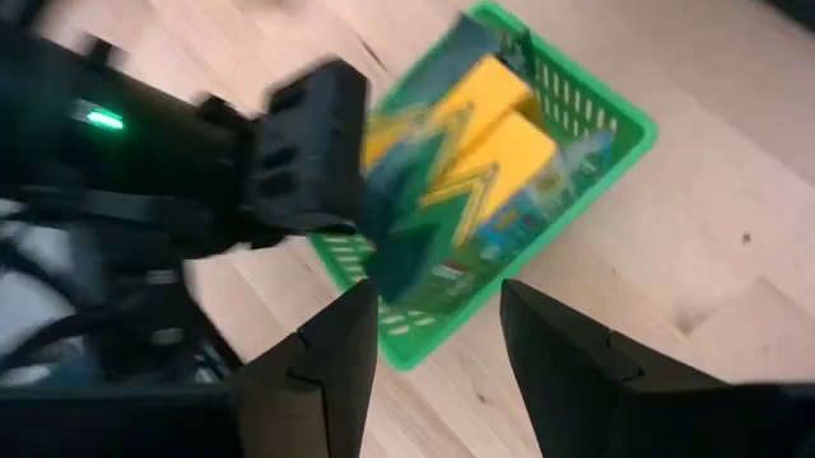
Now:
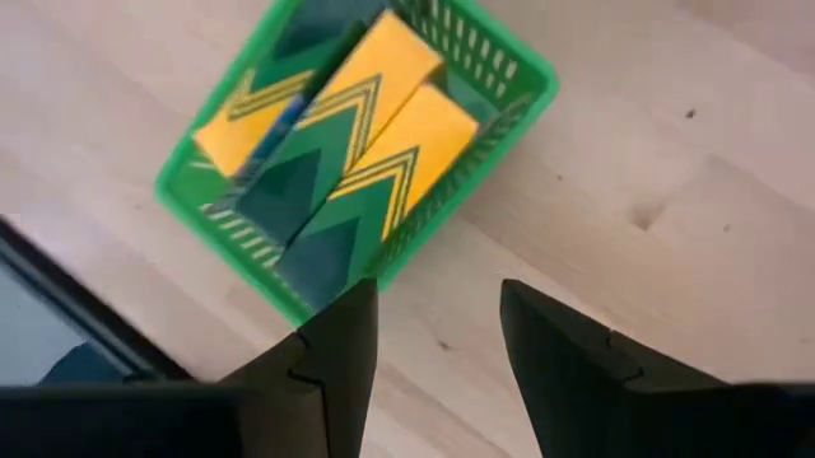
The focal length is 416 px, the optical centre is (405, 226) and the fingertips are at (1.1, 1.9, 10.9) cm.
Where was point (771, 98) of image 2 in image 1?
out of view
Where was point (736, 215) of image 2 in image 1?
[776, 338]
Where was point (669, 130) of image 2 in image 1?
[725, 248]
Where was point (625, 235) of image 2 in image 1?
[668, 336]
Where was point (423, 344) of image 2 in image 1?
[462, 391]
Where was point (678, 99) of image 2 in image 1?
[736, 223]
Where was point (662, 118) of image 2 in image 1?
[721, 236]
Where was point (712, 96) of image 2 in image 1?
[768, 224]
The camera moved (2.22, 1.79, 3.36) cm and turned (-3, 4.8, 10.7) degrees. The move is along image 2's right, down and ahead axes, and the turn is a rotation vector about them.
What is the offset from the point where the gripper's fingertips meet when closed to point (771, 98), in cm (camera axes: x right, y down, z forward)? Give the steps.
Match in image 1: out of view, so can't triangulate
Depth by eye: about 20.4 cm
Right of the camera: about 18.2 cm
Down from the camera: about -6.4 cm
From the fingertips = (right, down, depth) - fingertips = (18.2, -6.4, 20.4) - (1.1, 1.9, 10.9) = (17.1, -8.3, 9.5) cm
If I closed now, would that point be between the fingertips? no
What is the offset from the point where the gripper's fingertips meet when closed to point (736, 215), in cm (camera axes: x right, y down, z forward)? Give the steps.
Match in image 1: (776, 338)
Lens distortion: small
Corrected for the turn = (776, 338) rotated by (3, -4.8, -10.7) degrees = (726, 246)
Parallax in y = 246 - 215 = 31 px
Pixels from centre = 246 - 226 = 20 px
Depth = (focal length * move down - pixels from centre * move ahead) / parallax = (416 * 1.79 - 20 * 3.36) / 31 = (744.64 - 67.2) / 31 = 677.44 / 31 = 21.9 cm
Right of the camera: about 17.7 cm
Down from the camera: about -0.6 cm
From the fingertips = (right, down, depth) - fingertips = (17.7, -0.6, 21.9) - (1.1, 1.9, 10.9) = (16.6, -2.5, 11.0) cm
If I closed now, would that point be between the fingertips? no
